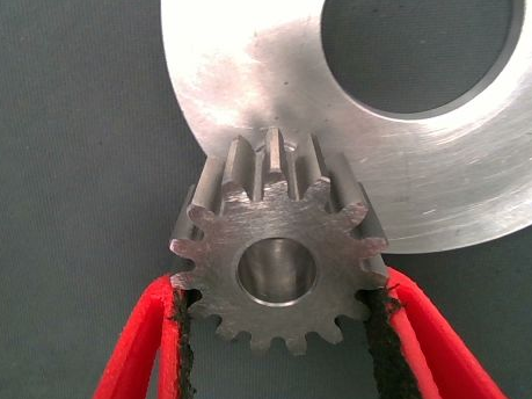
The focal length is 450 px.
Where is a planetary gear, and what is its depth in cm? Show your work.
Pixel: (278, 258)
Opposite edges: (189, 193), (363, 289)
Apparent span = √((363 - 189)² + (289 - 193)²) = 199 px
Actual span ≈ 3.7 cm
Depth = focal length × actual span / apparent span = 450 × 3.7 / 199 = 8.4 cm
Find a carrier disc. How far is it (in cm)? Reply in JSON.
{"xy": [245, 73], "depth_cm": 12.4}
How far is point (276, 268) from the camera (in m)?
0.090
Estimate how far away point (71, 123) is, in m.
0.144
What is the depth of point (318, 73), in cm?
12.2
